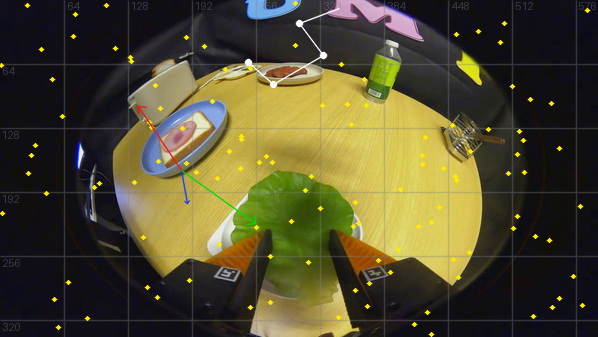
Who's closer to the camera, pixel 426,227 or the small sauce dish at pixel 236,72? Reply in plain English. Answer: Of pixel 426,227 and the small sauce dish at pixel 236,72, the shallower in depth is pixel 426,227.
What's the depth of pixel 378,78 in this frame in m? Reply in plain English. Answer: The camera sees pixel 378,78 at a depth of 0.247 meters.
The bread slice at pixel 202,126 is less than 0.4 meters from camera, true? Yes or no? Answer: yes
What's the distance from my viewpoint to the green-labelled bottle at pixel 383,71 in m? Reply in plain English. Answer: In camera coordinates, the green-labelled bottle at pixel 383,71 has a depth of 0.223 meters.
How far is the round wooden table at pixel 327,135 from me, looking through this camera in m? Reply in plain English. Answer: Seen from the camera, the round wooden table at pixel 327,135 lies at a depth of 0.244 meters.
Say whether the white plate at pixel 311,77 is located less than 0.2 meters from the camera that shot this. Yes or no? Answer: no
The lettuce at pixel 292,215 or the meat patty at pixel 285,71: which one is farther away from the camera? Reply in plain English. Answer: Looking at the lettuce at pixel 292,215 and the meat patty at pixel 285,71, the one further back is the meat patty.
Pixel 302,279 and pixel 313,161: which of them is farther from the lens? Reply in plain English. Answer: From the camera's viewpoint, the farther of pixel 302,279 and pixel 313,161 is pixel 313,161.
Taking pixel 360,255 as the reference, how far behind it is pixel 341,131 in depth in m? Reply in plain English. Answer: From the camera, pixel 341,131 is more distant than pixel 360,255 by 0.154 meters.
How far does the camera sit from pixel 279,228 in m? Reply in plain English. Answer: The range from the camera to pixel 279,228 is 0.150 meters.
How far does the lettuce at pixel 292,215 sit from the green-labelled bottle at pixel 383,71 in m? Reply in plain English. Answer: The estimated distance from the lettuce at pixel 292,215 to the green-labelled bottle at pixel 383,71 is 0.366 meters.
